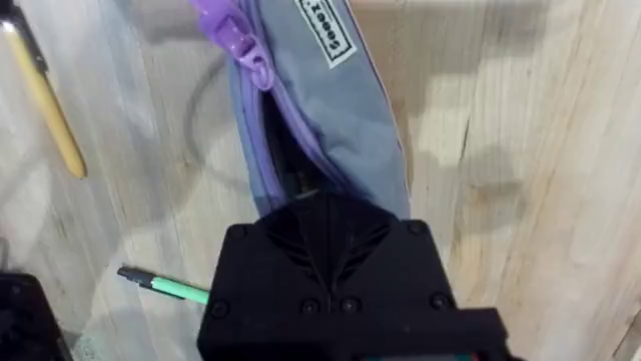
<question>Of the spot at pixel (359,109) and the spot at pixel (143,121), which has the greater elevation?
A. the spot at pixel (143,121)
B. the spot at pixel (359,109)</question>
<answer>B.</answer>
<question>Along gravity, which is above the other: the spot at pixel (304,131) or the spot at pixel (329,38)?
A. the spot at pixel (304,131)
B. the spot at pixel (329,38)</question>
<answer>A.</answer>
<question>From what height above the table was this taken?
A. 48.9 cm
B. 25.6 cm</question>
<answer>B.</answer>
